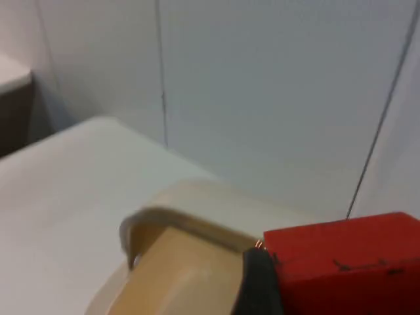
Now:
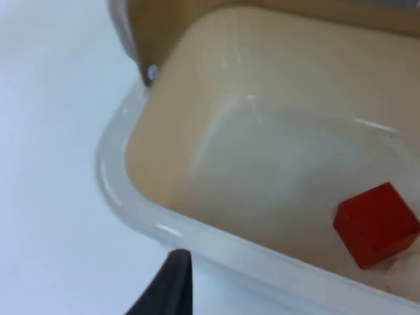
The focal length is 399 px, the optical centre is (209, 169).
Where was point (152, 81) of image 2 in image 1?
[134, 264]
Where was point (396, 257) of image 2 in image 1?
out of view
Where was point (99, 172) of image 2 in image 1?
out of view
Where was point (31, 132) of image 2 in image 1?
[16, 277]
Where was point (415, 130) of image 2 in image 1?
out of view
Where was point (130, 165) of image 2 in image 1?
out of view
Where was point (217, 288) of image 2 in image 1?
out of view
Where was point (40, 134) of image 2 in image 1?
[24, 280]
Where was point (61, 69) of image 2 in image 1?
[53, 223]
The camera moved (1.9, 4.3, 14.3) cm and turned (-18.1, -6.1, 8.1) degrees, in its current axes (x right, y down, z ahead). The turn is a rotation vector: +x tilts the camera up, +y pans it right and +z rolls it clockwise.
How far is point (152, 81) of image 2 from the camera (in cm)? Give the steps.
In image 1: (134, 264)
Lens distortion: small
Without the rotation = (134, 264) rotated by (18.1, 6.1, -8.1) degrees = (184, 142)
Shift in y = 142 - 81 = 61 px
Pixels from centre = 142 - 169 = -27 px
Depth = (focal length * move down - pixels from centre * move ahead) / shift = (399 * 4.3 - (-27) * 14.3) / 61 = (1715.7 - (-386.1)) / 61 = 2101.8 / 61 = 34.5 cm
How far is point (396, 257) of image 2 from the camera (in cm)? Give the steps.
In image 1: out of view, so can't triangulate
Estimated depth ≈ 36.9 cm
